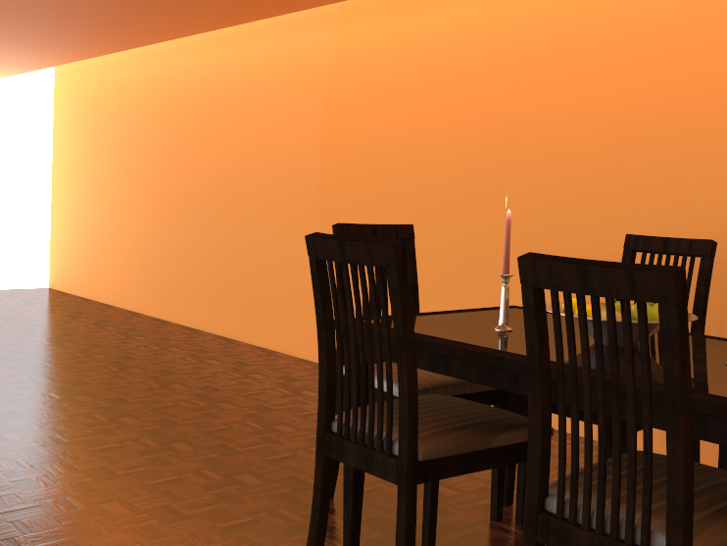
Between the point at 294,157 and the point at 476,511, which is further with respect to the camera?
the point at 294,157

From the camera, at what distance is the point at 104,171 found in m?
6.62

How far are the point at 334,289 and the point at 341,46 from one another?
2842mm

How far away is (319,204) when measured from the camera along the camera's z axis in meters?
4.55

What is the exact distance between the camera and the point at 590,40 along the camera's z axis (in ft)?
10.6

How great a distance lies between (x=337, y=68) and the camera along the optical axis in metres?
4.41

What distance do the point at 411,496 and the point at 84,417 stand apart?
81.0 inches

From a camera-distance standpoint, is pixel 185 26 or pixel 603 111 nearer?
pixel 603 111

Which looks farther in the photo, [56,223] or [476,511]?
[56,223]

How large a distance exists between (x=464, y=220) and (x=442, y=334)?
185cm

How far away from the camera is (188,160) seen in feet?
18.5

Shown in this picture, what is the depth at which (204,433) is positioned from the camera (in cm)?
320

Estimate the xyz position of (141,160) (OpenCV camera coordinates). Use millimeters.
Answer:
(-1553, -792, 6140)

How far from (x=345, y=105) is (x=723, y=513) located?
3334mm

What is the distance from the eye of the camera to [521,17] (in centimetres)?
347

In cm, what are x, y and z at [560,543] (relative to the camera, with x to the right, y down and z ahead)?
(32, 43, 140)

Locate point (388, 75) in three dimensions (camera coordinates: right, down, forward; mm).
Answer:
(119, -941, 4111)

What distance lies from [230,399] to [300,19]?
6.96ft

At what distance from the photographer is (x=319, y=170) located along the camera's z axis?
4548 millimetres

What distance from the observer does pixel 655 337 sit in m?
2.03

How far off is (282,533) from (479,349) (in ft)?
2.79

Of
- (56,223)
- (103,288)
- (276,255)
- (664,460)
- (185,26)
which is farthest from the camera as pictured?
(56,223)

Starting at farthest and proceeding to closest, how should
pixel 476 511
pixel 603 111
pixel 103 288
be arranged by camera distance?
1. pixel 103 288
2. pixel 603 111
3. pixel 476 511
